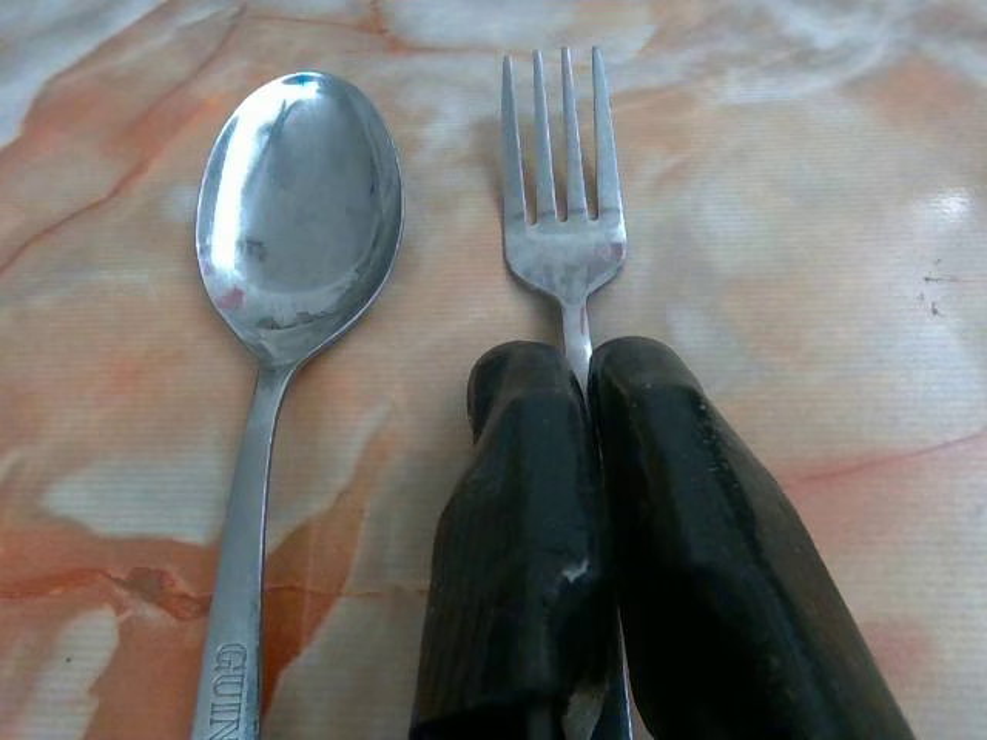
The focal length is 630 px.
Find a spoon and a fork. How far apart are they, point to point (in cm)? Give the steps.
Spoon: pixel (299, 219), depth ≈ 11.4 cm
Fork: pixel (566, 258), depth ≈ 11.8 cm
Gap across the image ≈ 4.9 cm
Depth gap = 11.8 - 11.4 = 0.4 cm
Distance = √(gap across the image² + depth gap²) = √(4.9² + 0.4²) = 4.9 cm
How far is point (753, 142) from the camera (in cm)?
13.0
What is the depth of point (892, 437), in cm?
9.7
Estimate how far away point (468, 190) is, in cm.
13.2
